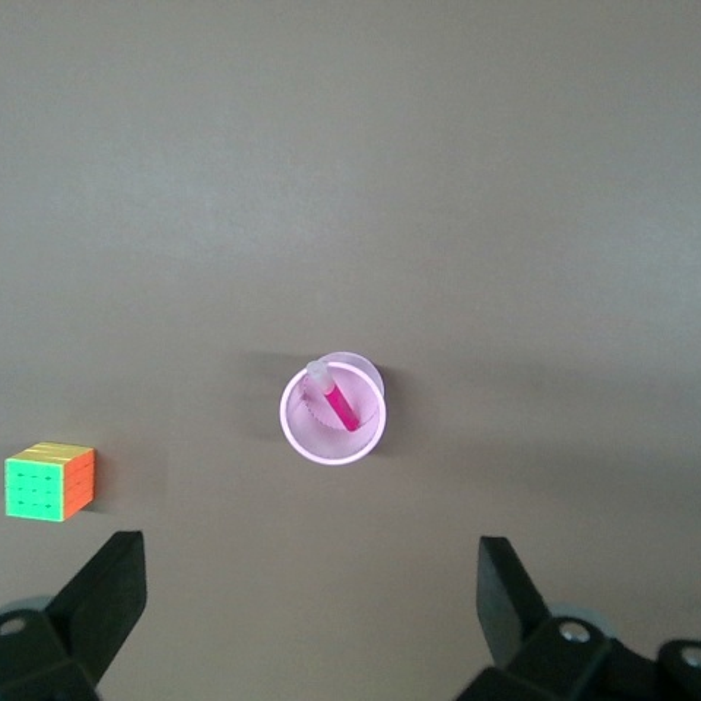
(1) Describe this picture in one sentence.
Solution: Seen from above, a light pink cup with a pink marker in it stands on a plain grey surface, with a colourful puzzle cube to the left and two black gripper fingers at the bottom.
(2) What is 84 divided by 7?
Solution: 84 divided by 7 is 12.
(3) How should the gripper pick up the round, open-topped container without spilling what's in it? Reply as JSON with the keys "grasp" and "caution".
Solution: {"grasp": "Close the fingers gently on opposite sides of the outer wall and lift straight up", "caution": "Keep it upright and don't squeeze hard, so the contents stay inside and the wall doesn't bend"}
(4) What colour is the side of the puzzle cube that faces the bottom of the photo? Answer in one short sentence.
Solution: That side of the cube is green.
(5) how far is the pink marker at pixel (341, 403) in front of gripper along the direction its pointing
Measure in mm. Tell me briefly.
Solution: Estimated 353 mm.
